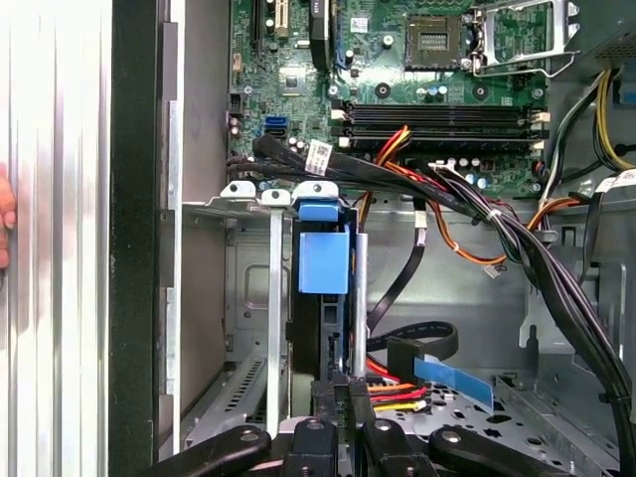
### How far do you reckon pixel <296, 96> is from pixel <479, 176> in meters? A rough figure will do. Number only.
0.15

### How far is pixel <296, 96> from where the picture was taken in meters? A rough figure will do. Number only.
0.31

### Is pixel <151, 34> nearer than 0.3 meters to the camera or not? Reply YES or NO.
YES

### What's the as-the-crow-flies distance from pixel <546, 58> to pixel <212, 286> in meters? A rough figure will do. Number only.
0.29

